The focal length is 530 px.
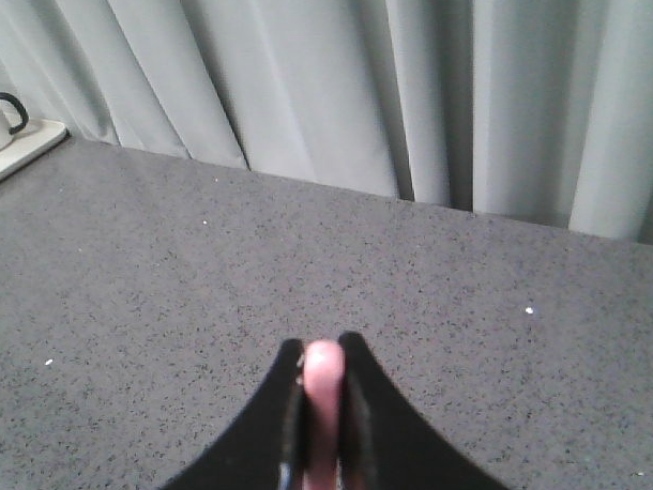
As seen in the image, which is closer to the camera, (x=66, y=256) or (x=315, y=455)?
(x=315, y=455)

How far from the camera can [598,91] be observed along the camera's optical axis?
381 mm

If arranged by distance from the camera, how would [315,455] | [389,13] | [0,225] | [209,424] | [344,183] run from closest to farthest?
[315,455] < [209,424] < [389,13] < [344,183] < [0,225]

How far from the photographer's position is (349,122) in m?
0.498

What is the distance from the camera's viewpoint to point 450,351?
39.2cm

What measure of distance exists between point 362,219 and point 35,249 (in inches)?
14.48

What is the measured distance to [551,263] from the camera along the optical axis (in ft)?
1.435

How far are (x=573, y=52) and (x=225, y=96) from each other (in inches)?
13.63

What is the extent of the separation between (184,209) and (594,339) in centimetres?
42.6

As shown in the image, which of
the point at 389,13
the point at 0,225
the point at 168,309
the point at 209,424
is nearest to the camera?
the point at 209,424

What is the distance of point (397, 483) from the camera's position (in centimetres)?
6.3

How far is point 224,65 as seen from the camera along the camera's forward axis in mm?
542

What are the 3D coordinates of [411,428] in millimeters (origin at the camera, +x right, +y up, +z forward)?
(12, -26, 77)

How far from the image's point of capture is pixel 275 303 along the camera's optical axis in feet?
1.512

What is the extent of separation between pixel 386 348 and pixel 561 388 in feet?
0.395

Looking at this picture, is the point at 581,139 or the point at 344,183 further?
the point at 344,183

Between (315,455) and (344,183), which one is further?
(344,183)

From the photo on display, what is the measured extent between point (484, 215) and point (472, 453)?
0.763 feet

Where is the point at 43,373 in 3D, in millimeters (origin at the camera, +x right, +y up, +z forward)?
(-238, -108, 446)

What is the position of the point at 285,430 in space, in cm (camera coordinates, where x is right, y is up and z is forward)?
(-0.6, -2.7, 7.7)

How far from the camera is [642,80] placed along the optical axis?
356 millimetres

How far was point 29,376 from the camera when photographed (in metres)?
0.447

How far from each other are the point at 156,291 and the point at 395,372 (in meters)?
0.244
